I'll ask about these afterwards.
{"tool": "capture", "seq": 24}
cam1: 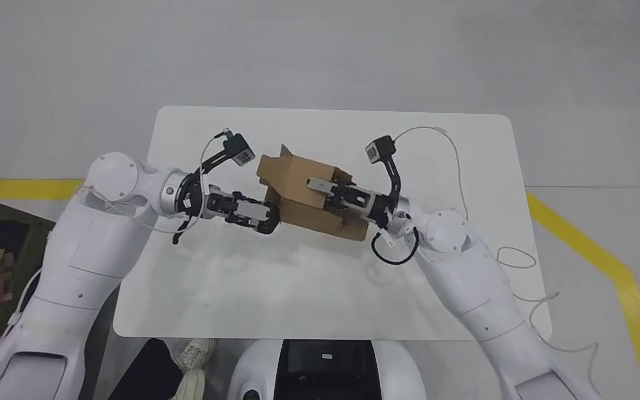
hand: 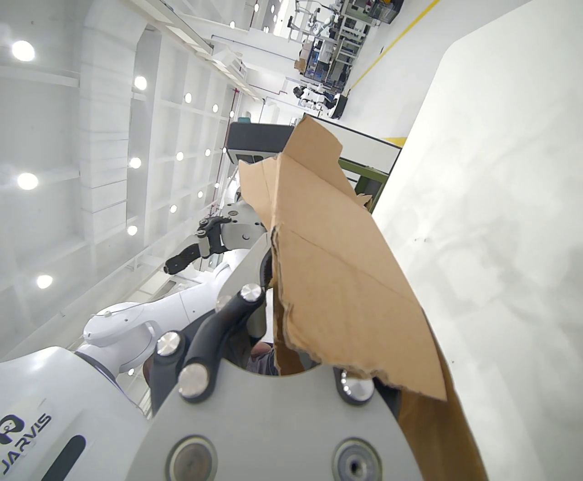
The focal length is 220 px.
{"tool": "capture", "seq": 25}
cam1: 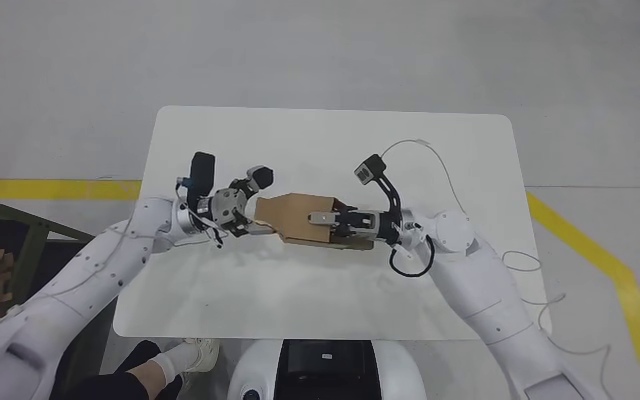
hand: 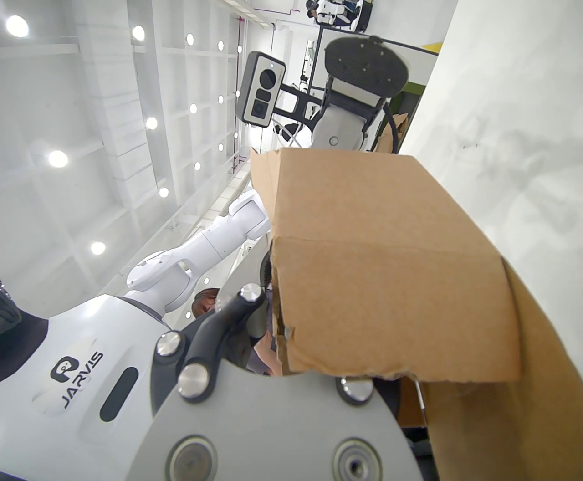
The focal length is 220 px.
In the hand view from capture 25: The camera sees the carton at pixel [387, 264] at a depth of 0.2 feet.
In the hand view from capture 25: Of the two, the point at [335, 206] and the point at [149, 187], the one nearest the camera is the point at [335, 206].
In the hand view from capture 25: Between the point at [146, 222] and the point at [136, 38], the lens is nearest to the point at [136, 38].
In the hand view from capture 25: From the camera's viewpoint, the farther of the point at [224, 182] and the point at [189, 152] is the point at [224, 182].
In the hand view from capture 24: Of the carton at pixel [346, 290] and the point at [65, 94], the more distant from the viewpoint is the point at [65, 94].
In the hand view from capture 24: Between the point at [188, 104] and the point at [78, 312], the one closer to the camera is the point at [78, 312].
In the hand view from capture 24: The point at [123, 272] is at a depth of 15.6 feet.
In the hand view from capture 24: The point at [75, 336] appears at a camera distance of 12.8 feet.
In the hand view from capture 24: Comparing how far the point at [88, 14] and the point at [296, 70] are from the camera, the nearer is the point at [88, 14].
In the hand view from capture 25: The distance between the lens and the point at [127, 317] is 1.2 feet.
